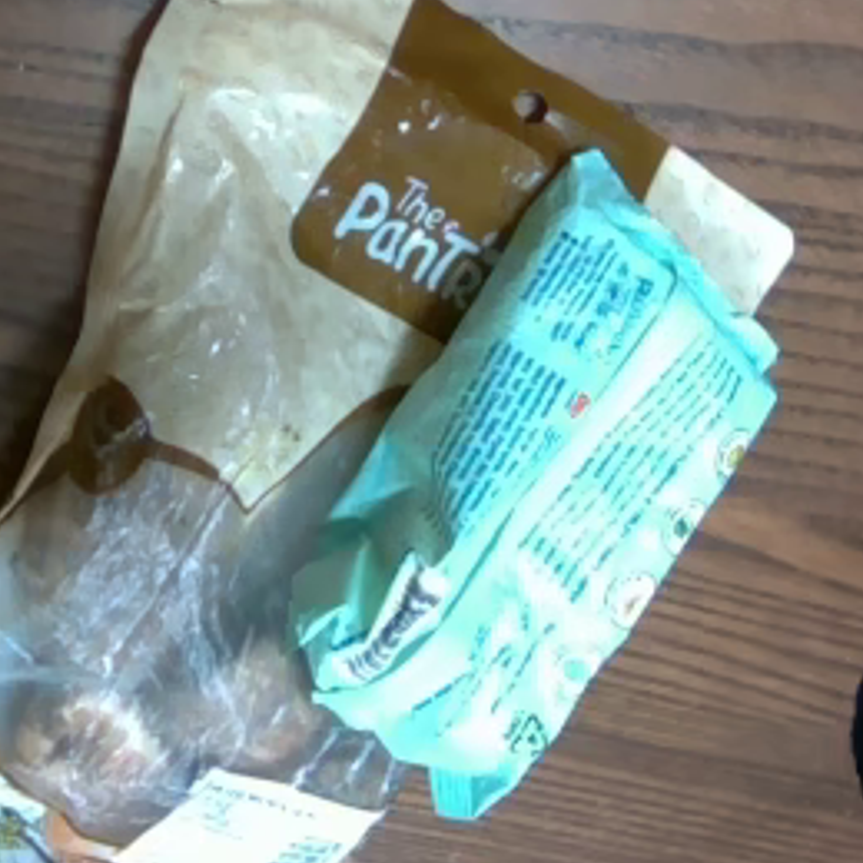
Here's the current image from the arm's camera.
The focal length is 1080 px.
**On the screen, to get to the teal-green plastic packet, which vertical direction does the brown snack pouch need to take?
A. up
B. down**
B

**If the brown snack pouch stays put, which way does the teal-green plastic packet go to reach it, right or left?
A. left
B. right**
A

